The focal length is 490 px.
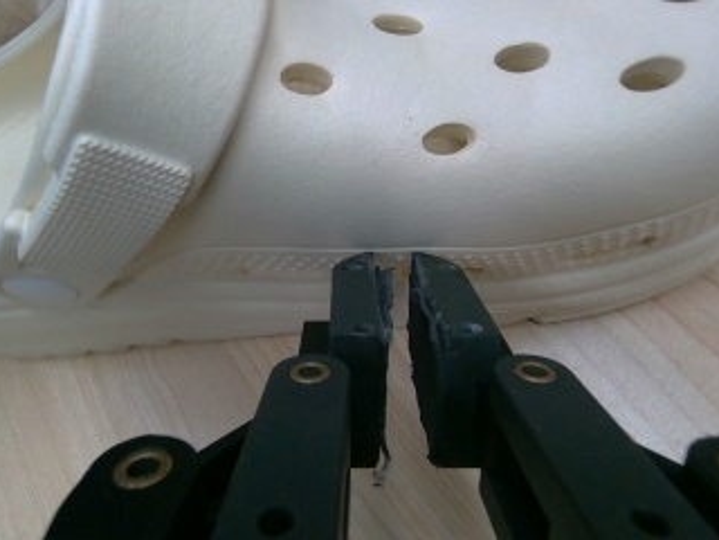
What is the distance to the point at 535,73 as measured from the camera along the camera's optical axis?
0.10m

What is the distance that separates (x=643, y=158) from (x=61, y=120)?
10.4cm

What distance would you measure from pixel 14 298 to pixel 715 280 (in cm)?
17.9

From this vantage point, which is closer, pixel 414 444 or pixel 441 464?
pixel 441 464

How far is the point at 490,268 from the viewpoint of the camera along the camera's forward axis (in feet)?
0.38

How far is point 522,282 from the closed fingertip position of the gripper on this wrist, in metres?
0.03

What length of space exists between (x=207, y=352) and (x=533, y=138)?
4.40 inches

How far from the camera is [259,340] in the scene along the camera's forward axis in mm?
146

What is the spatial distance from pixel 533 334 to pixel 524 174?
0.140 ft

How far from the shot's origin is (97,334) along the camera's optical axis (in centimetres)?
15.0

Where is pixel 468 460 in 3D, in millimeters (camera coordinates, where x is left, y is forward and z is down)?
(-18, 81, 31)

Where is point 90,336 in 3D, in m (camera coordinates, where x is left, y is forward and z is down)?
(0.084, 0.151, 0.021)

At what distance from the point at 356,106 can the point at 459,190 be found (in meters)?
0.03

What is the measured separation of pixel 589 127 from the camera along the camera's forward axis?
93 millimetres

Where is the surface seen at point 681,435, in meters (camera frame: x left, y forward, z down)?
(-0.078, 0.118, 0.040)

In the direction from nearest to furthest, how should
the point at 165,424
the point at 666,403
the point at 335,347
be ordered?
1. the point at 335,347
2. the point at 666,403
3. the point at 165,424

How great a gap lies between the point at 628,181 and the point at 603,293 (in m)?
0.03

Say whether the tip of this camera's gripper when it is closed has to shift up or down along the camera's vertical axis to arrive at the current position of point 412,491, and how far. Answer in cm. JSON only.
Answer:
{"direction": "down", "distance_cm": 5.1}

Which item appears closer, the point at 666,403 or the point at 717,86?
the point at 717,86

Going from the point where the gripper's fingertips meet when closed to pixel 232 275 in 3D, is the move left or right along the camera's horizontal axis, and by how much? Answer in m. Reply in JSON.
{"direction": "left", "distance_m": 0.038}

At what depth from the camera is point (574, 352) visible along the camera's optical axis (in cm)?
13.0

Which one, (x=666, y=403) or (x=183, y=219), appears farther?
(x=666, y=403)

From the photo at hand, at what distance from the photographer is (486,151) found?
0.09 m

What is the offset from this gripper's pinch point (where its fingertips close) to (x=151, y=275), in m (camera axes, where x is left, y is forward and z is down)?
(0.058, 0.006, -0.005)

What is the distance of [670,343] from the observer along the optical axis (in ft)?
0.41

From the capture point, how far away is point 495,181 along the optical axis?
0.310 ft

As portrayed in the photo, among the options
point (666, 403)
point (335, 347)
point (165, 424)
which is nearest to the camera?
point (335, 347)
